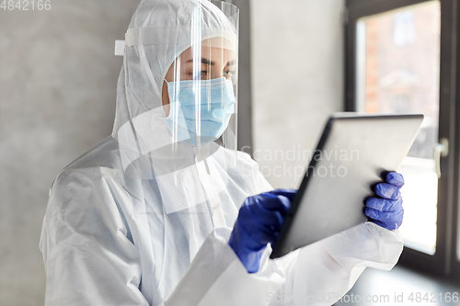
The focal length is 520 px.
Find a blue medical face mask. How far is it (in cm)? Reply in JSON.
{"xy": [200, 109], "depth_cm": 90.5}
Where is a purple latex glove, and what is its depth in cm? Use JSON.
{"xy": [259, 225], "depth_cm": 76.4}
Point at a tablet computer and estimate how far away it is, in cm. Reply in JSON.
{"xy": [344, 175], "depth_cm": 78.9}
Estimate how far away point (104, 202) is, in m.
0.89
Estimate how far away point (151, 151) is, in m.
0.92
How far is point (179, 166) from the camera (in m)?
0.93
